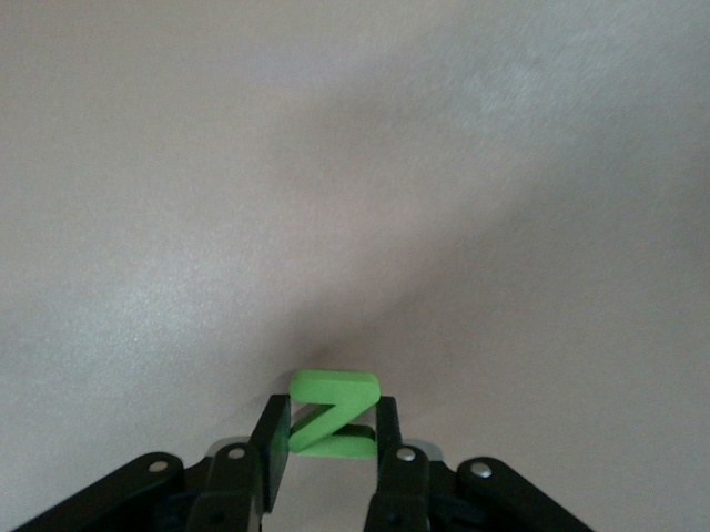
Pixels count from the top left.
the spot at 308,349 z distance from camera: 6.5 inches
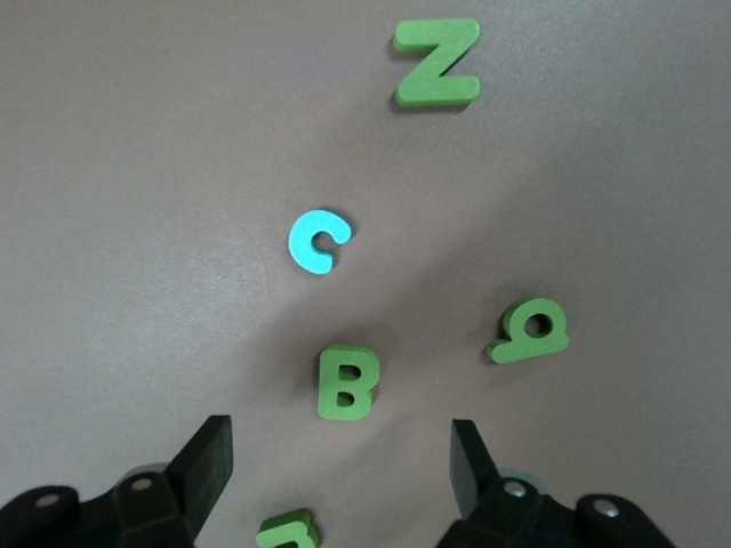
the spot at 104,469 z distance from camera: 7.8 inches
